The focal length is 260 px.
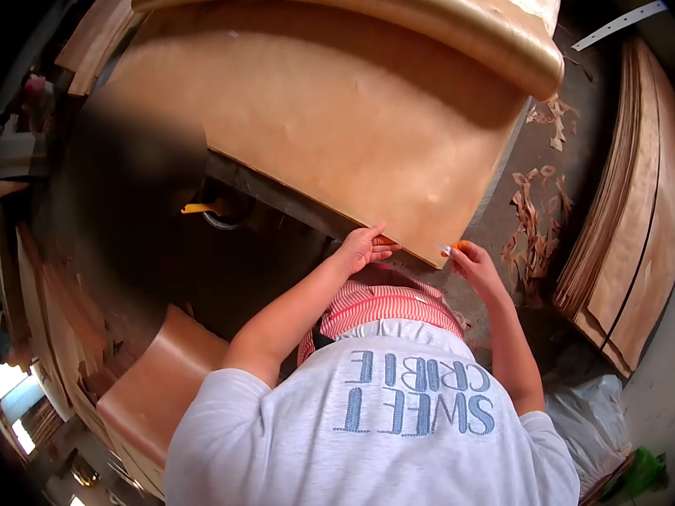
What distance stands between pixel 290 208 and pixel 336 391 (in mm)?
407

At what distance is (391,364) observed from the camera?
0.218 m

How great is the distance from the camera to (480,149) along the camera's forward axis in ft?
1.549

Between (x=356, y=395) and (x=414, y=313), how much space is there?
22.8 centimetres

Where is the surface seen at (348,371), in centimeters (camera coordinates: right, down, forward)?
(0.8, 10.5, 21.2)

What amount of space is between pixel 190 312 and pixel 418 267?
1.493m

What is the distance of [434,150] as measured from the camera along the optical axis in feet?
1.562

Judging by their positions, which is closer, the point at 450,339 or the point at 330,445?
the point at 330,445

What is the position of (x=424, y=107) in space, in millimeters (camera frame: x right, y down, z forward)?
(176, -307, 459)

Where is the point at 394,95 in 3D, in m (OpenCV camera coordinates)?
(0.110, -0.328, 0.455)

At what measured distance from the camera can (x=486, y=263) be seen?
15.10 inches

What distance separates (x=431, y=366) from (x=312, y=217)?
385 mm

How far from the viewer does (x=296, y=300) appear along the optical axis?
383 mm

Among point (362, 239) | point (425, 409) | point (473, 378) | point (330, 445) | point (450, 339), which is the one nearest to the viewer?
point (330, 445)

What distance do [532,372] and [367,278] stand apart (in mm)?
432

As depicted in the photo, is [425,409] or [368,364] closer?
[425,409]

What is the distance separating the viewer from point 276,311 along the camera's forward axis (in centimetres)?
36.0

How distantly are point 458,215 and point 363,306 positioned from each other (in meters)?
0.285

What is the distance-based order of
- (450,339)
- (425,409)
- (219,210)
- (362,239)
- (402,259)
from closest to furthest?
(425,409) → (450,339) → (362,239) → (402,259) → (219,210)

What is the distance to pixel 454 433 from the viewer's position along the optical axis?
0.156 metres

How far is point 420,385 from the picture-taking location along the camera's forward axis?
20.3 centimetres

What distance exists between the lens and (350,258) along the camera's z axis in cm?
44.6

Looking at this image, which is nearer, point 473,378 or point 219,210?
point 473,378
